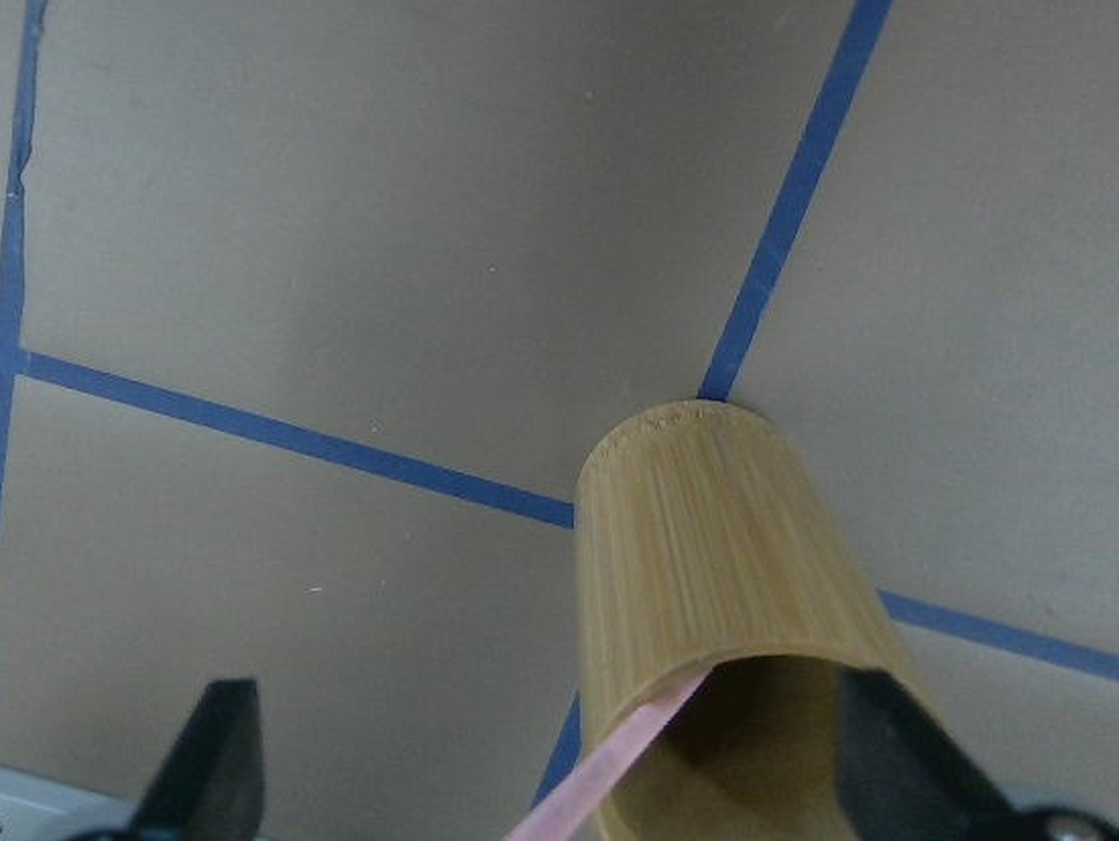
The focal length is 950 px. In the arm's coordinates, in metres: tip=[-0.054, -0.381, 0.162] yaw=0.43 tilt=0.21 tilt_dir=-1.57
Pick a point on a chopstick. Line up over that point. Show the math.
Chopstick: at (601, 782)
Spot straight below the gripper: (549, 381)
Gap right in the picture ≈ 0.011 m
Gap up in the picture ≈ -0.026 m
Picture right, in the arm's axes = (cos(yaw), sin(yaw)) = (cos(0.43), sin(0.43)) = (0.909, 0.417)
Picture up, in the arm's axes = (-sin(yaw), cos(yaw)) = (-0.417, 0.909)
Move = gap right × picture right + gap up × picture up = 0.011 × (0.909, 0.417) + (-0.026) × (-0.417, 0.909) = (0.021, -0.019) m
Goal = tip + move = (-0.054, -0.381) + (0.021, -0.019) = (-0.033, -0.400) m
Distance to move = √(0.021² + (-0.019)²) = 0.028 m
Lined up to begin with (within 0.02 m)? 0.028 ≥ 0.02, so no
